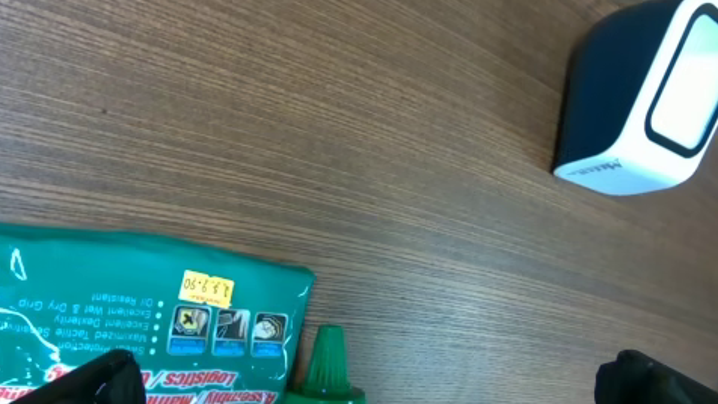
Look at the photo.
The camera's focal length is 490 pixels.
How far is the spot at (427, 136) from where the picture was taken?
29 centimetres
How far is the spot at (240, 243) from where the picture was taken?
23 centimetres
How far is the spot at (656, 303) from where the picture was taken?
41 centimetres
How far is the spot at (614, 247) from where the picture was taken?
38 centimetres
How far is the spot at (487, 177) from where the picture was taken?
31 centimetres
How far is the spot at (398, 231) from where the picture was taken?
28 centimetres
